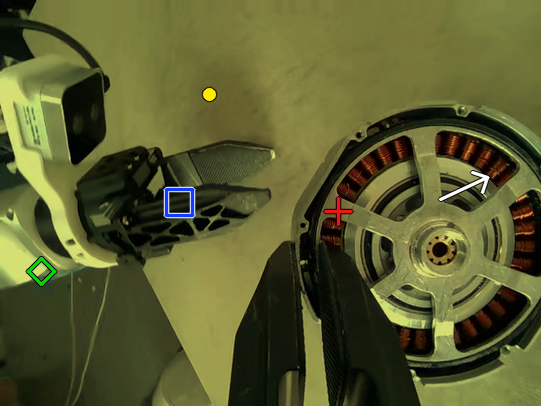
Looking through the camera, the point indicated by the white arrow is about 3.7 in away.
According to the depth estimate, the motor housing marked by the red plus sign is 3.9 in from the camera.
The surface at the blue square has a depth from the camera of 6.2 in.
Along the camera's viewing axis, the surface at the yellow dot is 9.4 in out.
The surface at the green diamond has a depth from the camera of 7.4 in.
